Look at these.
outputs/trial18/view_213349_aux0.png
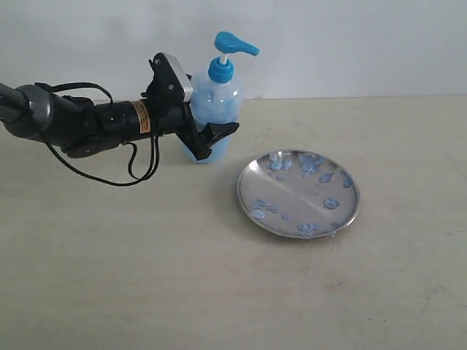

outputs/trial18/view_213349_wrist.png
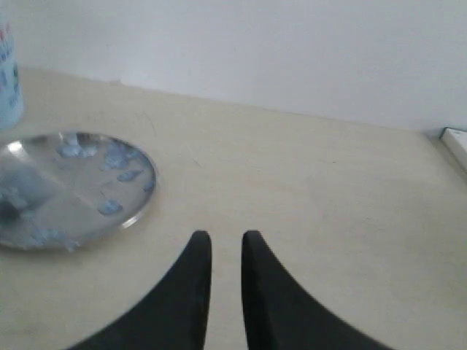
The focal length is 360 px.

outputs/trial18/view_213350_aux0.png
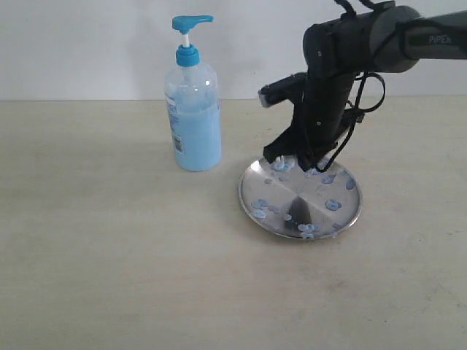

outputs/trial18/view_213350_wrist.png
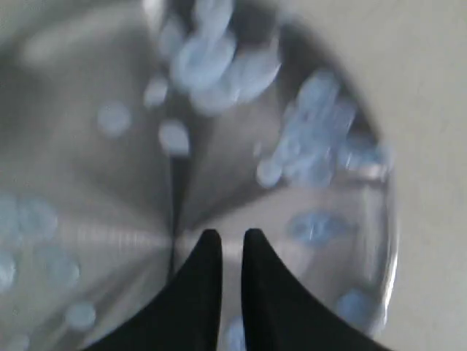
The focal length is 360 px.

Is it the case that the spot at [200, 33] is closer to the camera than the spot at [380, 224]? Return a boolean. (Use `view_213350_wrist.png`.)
True
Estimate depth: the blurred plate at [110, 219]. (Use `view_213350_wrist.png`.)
The blurred plate at [110, 219] lies at roughly 158mm from the camera.
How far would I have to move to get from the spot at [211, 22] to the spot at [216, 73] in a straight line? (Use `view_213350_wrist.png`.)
The distance separating the spot at [211, 22] and the spot at [216, 73] is roughly 19mm.
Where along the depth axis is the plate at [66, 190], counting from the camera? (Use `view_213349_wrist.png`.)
From the lens, the plate at [66, 190] is about 412mm away.
